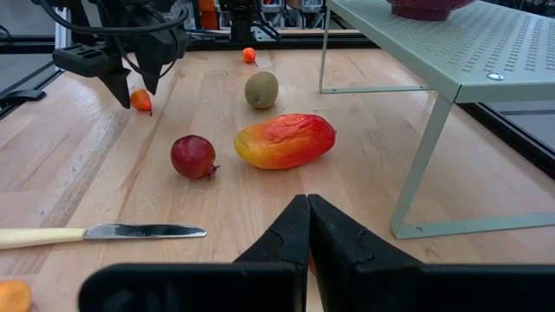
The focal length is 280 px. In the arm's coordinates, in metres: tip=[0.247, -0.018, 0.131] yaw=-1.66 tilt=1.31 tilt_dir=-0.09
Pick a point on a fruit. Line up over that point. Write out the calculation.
Fruit: at (282, 143)
Where the gripper would land: below the picture
Offset right in the picture ≈ -0.008 m
Offset up in the picture ≈ 0.186 m
Picture right, in the arm's axes = (cos(yaw), sin(yaw)) = (cos(-1.66), sin(-1.66)) = (-0.089, -0.996)
Picture up, in the arm's axes = (-sin(yaw), cos(yaw)) = (0.996, -0.089)
Move = offset right * picture right + offset up * picture up = -0.008 * (-0.089, -0.996) + 0.186 * (0.996, -0.089) = (0.186, -0.009) m
Target = tip + move = (0.247, -0.018) + (0.186, -0.009) = (0.433, -0.027) m
Length of the move = sqrt(0.186^2 + (-0.009)^2) = 0.186 m
Lined up before moving (within 0.02 m)? 0.186 >= 0.02, so no
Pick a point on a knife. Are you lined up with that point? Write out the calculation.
Knife: at (16, 237)
Where the gripper would land: below the picture
Offset right in the picture ≈ -0.245 m
Offset up in the picture ≈ 0.078 m
Picture right, in the arm's axes = (cos(yaw), sin(yaw)) = (cos(-1.66), sin(-1.66)) = (-0.089, -0.996)
Picture up, in the arm's axes = (-sin(yaw), cos(yaw)) = (0.996, -0.089)
Move = offset right * picture right + offset up * picture up = -0.245 * (-0.089, -0.996) + 0.078 * (0.996, -0.089) = (0.099, 0.237) m
Target = tip + move = (0.247, -0.018) + (0.099, 0.237) = (0.346, 0.219) m
Length of the move = sqrt(0.099^2 + 0.237^2) = 0.257 m
Lined up (within 0.02 m)? 0.257 >= 0.02, so no
